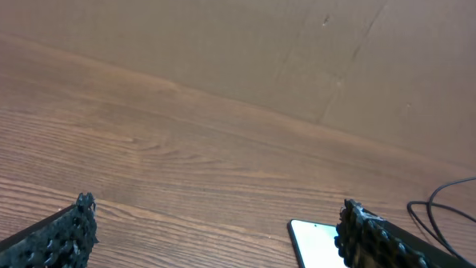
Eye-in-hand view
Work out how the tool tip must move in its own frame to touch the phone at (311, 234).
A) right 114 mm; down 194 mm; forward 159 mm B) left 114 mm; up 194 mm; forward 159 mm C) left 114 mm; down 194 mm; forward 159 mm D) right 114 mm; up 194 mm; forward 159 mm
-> A)
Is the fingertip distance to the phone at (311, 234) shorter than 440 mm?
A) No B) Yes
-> B)
